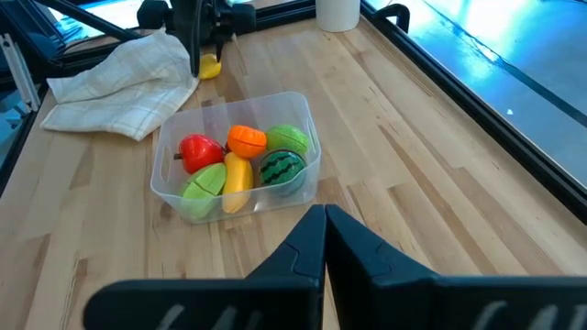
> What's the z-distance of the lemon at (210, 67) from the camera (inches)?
around 22.8 in
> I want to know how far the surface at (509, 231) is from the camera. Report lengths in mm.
around 342 mm
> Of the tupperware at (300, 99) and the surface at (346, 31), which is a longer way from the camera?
the surface at (346, 31)
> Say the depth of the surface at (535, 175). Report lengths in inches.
around 15.2 in
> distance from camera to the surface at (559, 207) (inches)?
around 14.0 in
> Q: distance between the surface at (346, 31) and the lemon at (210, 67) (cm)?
around 31.2 cm
